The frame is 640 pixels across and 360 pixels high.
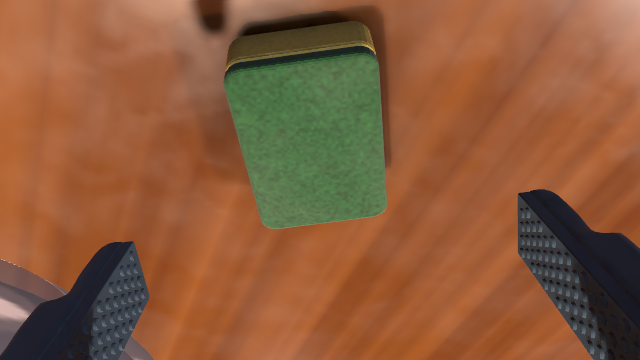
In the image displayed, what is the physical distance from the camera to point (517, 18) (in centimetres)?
24.9

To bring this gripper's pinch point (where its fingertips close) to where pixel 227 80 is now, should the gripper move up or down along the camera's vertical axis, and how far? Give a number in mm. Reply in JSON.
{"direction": "up", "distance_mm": 60}

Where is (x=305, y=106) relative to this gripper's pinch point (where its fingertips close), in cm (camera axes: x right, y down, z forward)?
(-0.8, -5.1, 7.3)

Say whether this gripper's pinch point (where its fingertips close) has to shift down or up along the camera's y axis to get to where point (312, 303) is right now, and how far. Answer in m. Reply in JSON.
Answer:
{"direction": "down", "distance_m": 0.066}

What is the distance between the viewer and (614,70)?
270 millimetres

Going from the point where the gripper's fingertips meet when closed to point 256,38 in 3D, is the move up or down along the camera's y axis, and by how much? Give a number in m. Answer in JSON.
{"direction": "up", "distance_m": 0.082}

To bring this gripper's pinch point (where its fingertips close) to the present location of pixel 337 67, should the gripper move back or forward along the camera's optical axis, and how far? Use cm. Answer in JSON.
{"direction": "forward", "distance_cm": 6.2}

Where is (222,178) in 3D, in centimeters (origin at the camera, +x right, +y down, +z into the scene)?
(-5.3, -0.1, 30.2)

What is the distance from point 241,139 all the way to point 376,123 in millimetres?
60

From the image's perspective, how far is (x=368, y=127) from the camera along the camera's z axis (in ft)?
0.804

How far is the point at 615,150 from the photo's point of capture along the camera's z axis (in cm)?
30.4

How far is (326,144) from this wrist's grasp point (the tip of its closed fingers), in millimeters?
94

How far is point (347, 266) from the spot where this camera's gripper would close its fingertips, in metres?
0.198

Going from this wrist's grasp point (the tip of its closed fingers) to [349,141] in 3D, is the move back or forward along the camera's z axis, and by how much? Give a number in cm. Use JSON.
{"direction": "forward", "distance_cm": 8.7}

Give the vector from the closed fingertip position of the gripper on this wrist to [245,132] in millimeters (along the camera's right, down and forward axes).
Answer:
(-35, -41, 80)

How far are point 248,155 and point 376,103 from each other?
0.063 meters

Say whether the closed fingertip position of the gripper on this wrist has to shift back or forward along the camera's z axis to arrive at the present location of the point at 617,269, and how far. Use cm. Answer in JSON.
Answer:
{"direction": "back", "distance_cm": 4.9}

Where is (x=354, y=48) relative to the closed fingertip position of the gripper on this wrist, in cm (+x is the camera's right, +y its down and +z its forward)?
(1.2, -7.3, 6.2)

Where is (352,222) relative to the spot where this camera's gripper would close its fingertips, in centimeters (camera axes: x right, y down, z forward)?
(1.7, 0.6, 16.8)

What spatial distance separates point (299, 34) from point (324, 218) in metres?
0.093
